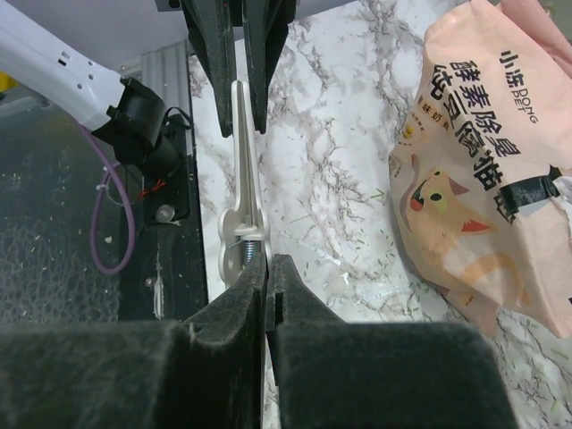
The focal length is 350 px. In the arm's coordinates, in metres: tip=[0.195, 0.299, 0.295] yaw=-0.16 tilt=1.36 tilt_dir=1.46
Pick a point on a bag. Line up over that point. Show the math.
Bag: at (481, 155)
Going straight down, the gripper lands at: (331, 344)
Offset right in the picture ≈ 0.142 m
Offset up in the picture ≈ 0.113 m
Picture right, in the arm's axes = (cos(yaw), sin(yaw)) = (cos(-0.16), sin(-0.16)) = (0.987, -0.159)
Picture up, in the arm's axes = (-sin(yaw), cos(yaw)) = (0.159, 0.987)
Move = offset right · picture right + offset up · picture up = 0.142 · (0.987, -0.159) + 0.113 · (0.159, 0.987) = (0.158, 0.089) m
New position = tip + move = (0.195, 0.299) + (0.158, 0.089) = (0.353, 0.388) m
Distance to move = √(0.158² + 0.089²) = 0.181 m
Already lined up (within 0.02 m)? 0.181 ≥ 0.02, so no
